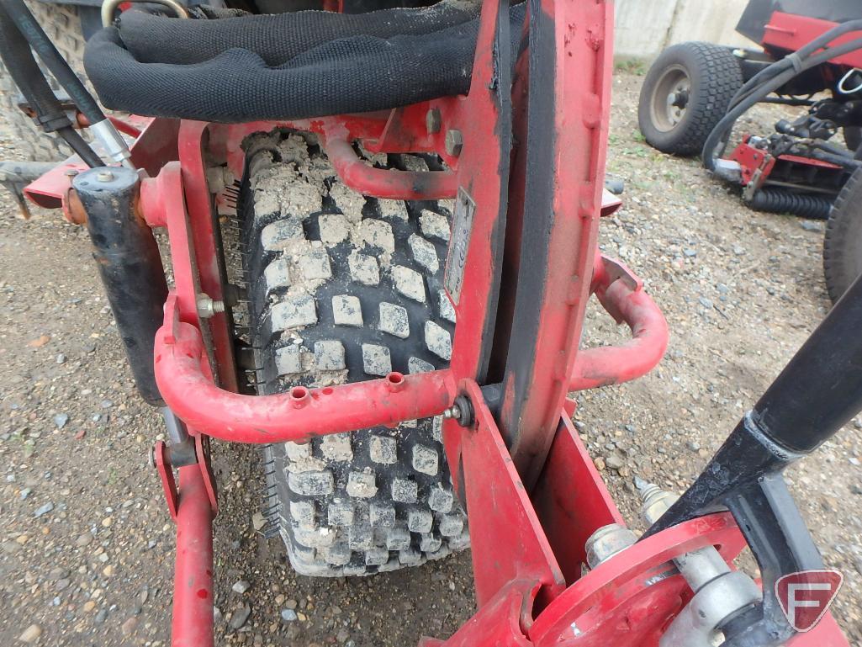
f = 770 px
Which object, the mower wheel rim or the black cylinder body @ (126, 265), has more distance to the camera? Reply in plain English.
Between the mower wheel rim and the black cylinder body @ (126, 265), the more distant from the lens is the mower wheel rim.
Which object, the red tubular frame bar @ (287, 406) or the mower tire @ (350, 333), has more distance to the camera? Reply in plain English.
Between the red tubular frame bar @ (287, 406) and the mower tire @ (350, 333), the more distant from the lens is the mower tire.
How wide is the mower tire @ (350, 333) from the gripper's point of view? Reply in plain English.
The span of the mower tire @ (350, 333) from edge to edge is 212 mm.
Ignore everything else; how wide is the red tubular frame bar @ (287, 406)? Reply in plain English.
The estimated width of the red tubular frame bar @ (287, 406) is 42 mm.
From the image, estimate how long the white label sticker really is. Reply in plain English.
The longest side of the white label sticker is approximately 104 mm.
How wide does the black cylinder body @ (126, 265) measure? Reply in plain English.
Measured across, the black cylinder body @ (126, 265) comes to 68 mm.
